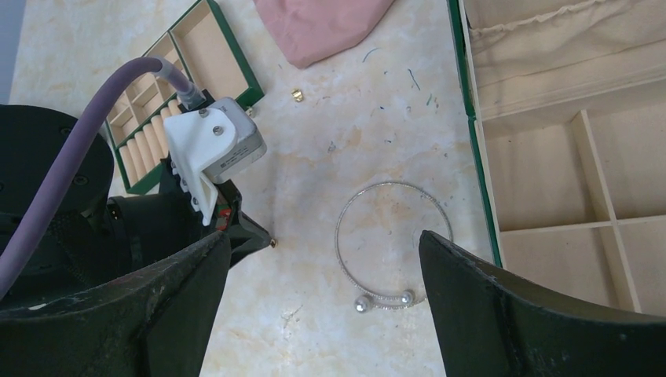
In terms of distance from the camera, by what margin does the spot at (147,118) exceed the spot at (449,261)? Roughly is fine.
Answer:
It's 31 cm farther away.
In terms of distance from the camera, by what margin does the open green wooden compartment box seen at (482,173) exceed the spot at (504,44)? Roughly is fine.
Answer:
It's 4 cm farther away.
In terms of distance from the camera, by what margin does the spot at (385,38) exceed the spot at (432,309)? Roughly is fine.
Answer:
It's 20 cm farther away.
